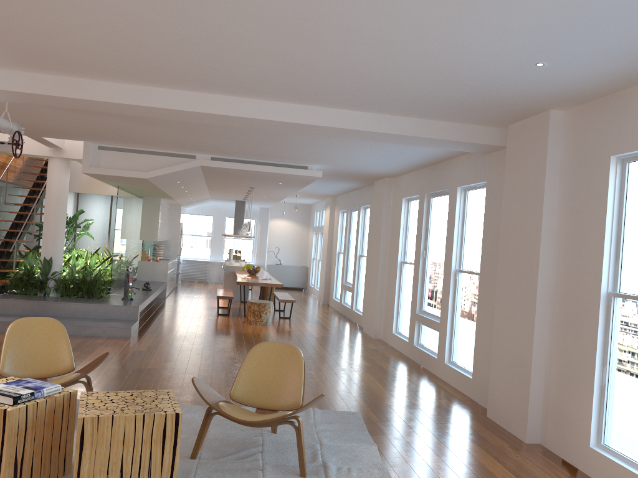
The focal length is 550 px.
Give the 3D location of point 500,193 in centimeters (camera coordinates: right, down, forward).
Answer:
(184, -46, 561)

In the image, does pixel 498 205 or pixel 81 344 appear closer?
pixel 498 205

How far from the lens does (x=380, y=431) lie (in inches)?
182

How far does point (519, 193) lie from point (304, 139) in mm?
2477

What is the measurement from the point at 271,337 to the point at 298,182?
8.60 ft

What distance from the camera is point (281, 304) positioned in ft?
43.3

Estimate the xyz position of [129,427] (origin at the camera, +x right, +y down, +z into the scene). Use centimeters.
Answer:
(-104, 103, 303)

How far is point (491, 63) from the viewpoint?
11.8ft

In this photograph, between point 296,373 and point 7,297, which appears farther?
point 7,297

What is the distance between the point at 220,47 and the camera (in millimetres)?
3704

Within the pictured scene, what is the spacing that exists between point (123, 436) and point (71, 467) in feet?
2.54

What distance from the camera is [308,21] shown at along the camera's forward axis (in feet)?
10.3

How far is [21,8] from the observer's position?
3278mm

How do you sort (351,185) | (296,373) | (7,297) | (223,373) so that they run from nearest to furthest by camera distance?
(296,373) → (223,373) → (7,297) → (351,185)

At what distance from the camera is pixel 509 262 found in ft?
16.7

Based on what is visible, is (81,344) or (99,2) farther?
(81,344)

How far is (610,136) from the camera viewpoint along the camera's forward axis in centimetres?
405

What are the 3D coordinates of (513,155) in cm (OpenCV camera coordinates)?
(182, -78, 517)

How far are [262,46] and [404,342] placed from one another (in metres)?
5.54

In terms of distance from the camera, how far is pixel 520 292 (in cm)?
486

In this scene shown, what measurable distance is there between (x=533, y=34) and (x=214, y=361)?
513 cm

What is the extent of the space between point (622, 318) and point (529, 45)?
2.03m

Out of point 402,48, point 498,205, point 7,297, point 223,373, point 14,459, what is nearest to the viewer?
point 14,459
